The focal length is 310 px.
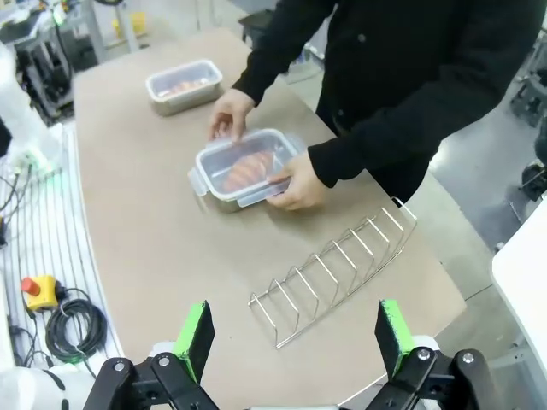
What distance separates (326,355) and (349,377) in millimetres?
54

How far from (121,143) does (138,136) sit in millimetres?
48

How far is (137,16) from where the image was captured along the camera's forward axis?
2.720 meters

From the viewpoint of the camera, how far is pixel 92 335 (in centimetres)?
54.4

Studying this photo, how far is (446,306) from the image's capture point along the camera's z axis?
507 mm

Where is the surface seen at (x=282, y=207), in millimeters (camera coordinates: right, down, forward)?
(16, -13, 554)

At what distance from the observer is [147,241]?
559mm

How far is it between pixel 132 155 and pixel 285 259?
432mm

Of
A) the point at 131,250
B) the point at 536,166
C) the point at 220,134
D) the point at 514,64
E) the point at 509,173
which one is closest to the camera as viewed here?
the point at 514,64

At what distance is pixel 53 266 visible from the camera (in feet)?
2.137

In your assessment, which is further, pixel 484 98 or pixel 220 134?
pixel 220 134

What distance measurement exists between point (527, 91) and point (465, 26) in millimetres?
2893

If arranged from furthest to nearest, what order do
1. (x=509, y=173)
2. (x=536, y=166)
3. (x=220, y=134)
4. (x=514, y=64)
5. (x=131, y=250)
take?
(x=509, y=173)
(x=536, y=166)
(x=220, y=134)
(x=131, y=250)
(x=514, y=64)

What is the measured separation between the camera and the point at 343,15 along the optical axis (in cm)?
54.2

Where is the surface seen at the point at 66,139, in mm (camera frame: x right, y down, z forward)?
(-719, -259, 883)

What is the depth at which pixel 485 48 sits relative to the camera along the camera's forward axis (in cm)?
34.2

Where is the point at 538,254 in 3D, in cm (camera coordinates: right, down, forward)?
(67.8, 10.2, 57.6)

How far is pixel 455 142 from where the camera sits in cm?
202.8

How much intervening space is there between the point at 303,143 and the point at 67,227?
2.167 feet

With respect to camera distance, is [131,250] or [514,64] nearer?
[514,64]

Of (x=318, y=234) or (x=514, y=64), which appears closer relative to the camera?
(x=514, y=64)

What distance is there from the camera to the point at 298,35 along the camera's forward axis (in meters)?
0.574

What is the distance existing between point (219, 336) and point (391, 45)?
0.599 metres
